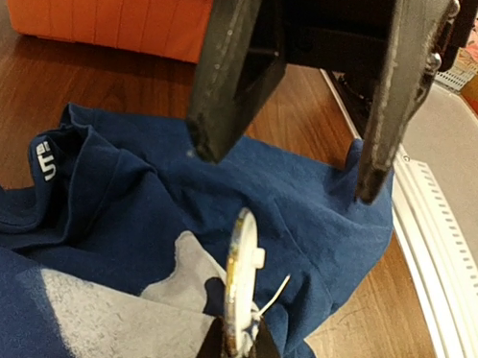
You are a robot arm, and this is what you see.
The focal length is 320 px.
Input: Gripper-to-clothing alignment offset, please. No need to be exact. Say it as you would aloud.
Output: Left: eighty-one millimetres and up: eleven millimetres.
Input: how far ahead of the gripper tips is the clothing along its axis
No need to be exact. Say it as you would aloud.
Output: Thirteen millimetres.
